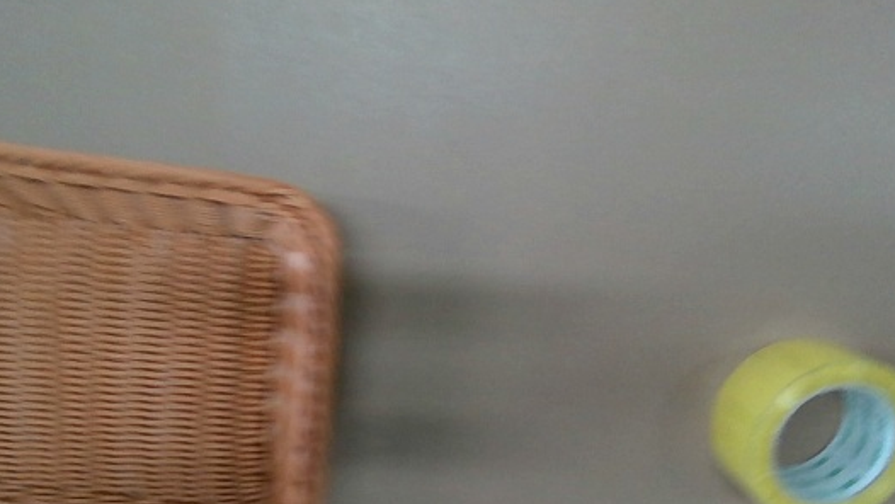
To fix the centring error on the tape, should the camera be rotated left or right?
right
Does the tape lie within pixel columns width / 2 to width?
yes
